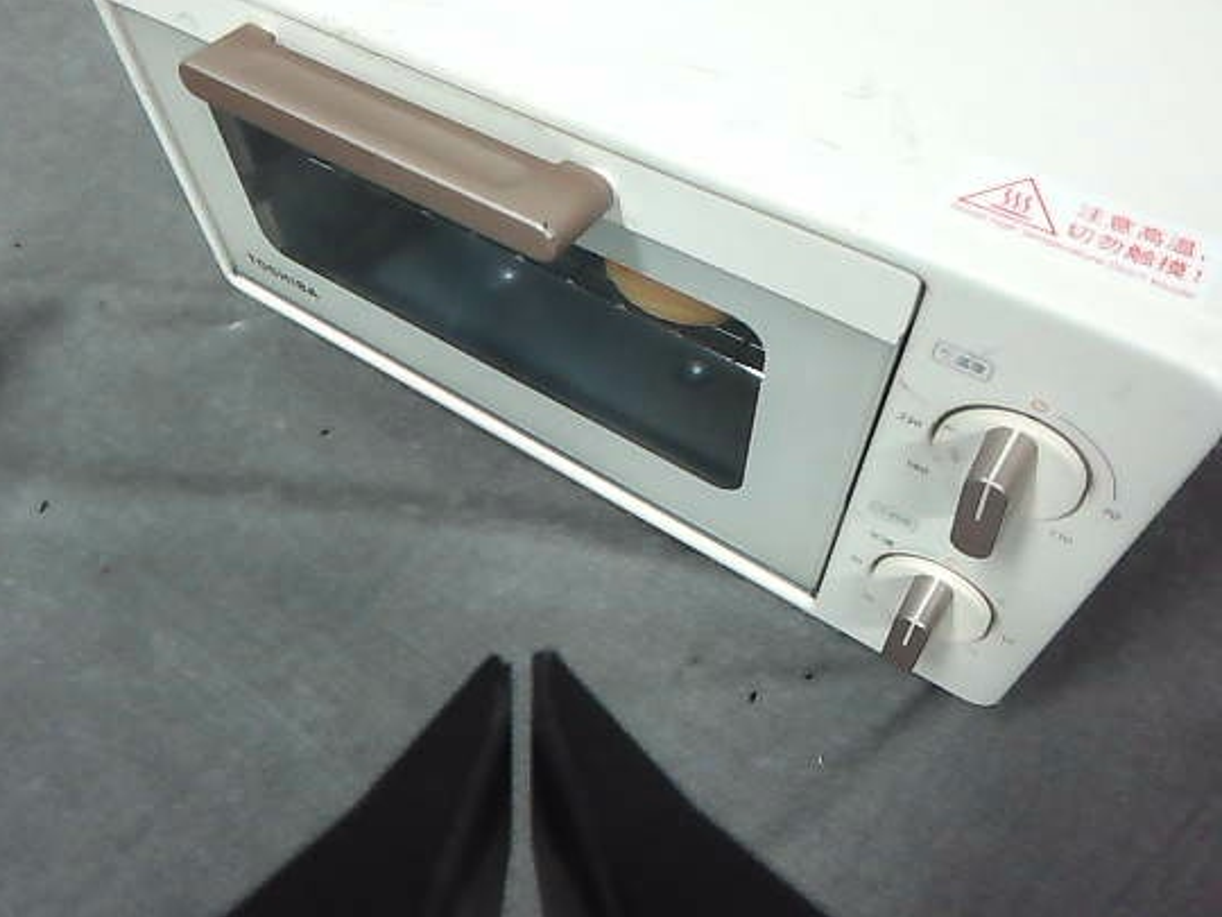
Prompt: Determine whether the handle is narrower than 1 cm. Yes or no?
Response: no

